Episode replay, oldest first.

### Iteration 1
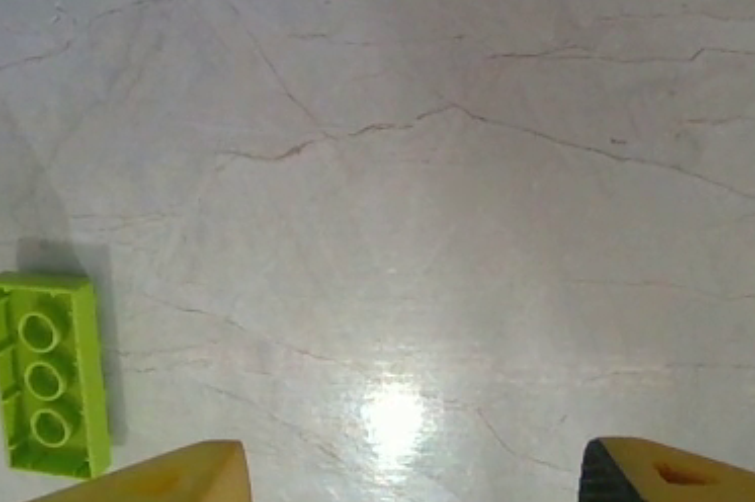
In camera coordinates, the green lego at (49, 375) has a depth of 248 millimeters.

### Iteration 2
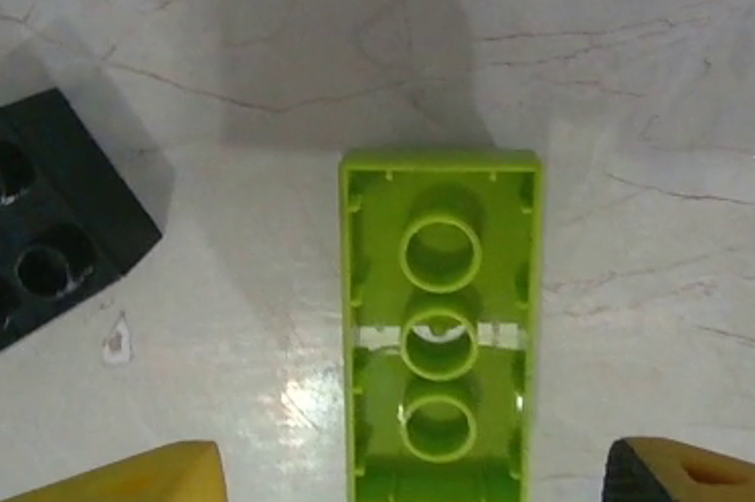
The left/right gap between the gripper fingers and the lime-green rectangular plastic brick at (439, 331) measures 5 millimeters right.
